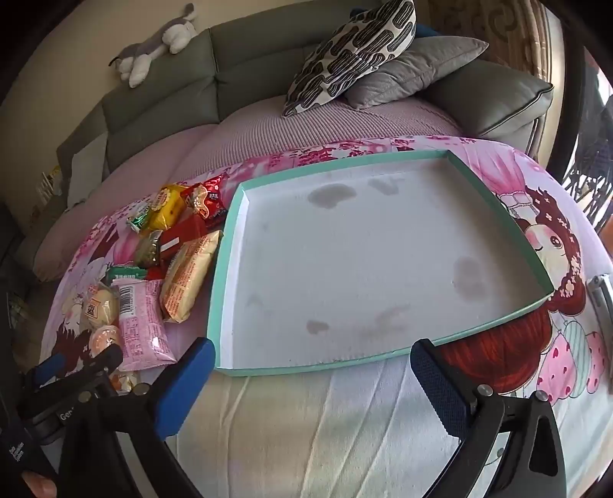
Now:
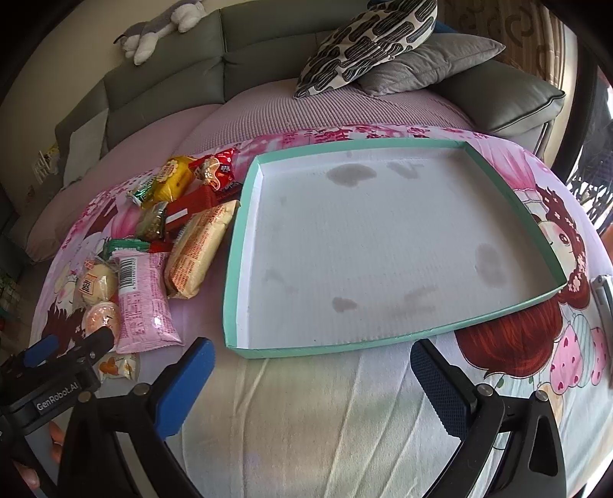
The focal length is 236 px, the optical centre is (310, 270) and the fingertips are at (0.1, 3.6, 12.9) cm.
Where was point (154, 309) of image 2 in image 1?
[150, 333]
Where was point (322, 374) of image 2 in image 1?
[296, 392]
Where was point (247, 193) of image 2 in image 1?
[230, 222]
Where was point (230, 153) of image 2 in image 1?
[217, 180]
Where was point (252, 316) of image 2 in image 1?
[235, 339]
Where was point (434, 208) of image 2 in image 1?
[413, 223]
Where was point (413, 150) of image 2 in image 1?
[394, 164]
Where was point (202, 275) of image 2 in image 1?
[192, 301]
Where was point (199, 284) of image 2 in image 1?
[189, 309]
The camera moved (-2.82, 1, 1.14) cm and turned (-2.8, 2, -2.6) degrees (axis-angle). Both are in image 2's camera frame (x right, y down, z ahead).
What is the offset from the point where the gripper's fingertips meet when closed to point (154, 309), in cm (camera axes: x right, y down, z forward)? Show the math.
Match in image 1: (150, 333)
Lens distortion: too large to triangulate
Depth by eye ~ 16.4 cm
Right of the camera ~ -13.0 cm
Down from the camera ~ 3.3 cm
Offset = (right, down, depth) - fingertips = (-13.0, 3.3, 16.4) - (0.1, 3.6, 12.9) = (-13.1, -0.3, 3.5) cm
Between the fingers? no
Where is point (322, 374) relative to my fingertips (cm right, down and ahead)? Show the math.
Match in image 1: (296, 392)
Lens distortion: too large to triangulate
Depth by eye ~ 15.1 cm
Right of the camera ~ 0.8 cm
Down from the camera ~ 7.1 cm
Offset = (right, down, depth) - fingertips = (0.8, 7.1, 15.1) - (0.1, 3.6, 12.9) = (0.7, 3.5, 2.2) cm
Between the fingers? no
